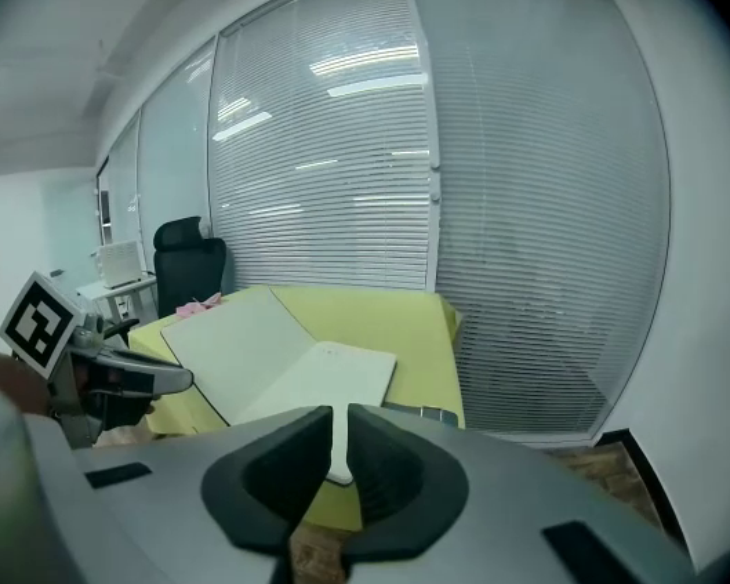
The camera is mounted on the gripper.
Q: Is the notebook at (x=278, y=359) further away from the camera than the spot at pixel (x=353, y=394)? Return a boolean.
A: True
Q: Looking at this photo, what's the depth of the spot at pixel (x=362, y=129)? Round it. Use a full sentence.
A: Looking through the camera, the spot at pixel (x=362, y=129) is about 63 cm away.
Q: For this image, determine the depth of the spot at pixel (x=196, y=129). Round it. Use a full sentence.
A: From where the picture was taken, the spot at pixel (x=196, y=129) is about 77 cm away.
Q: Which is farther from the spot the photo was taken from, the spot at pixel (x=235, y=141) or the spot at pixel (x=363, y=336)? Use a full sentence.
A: For the spot at pixel (x=235, y=141) versus the spot at pixel (x=363, y=336), the deeper object is the spot at pixel (x=235, y=141).
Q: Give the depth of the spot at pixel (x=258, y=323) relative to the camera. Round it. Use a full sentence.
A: From the viewpoint of this photo, the spot at pixel (x=258, y=323) is 29 cm away.
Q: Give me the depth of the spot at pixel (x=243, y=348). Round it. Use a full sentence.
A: From the viewpoint of this photo, the spot at pixel (x=243, y=348) is 24 cm away.
